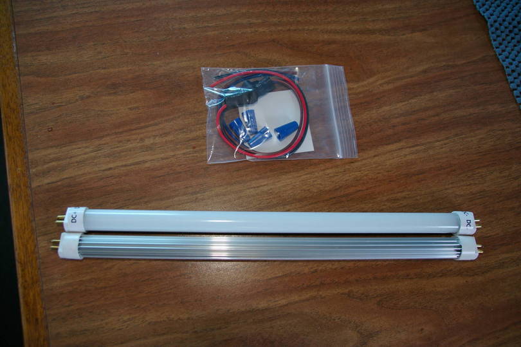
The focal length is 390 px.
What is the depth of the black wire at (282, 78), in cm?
29.2
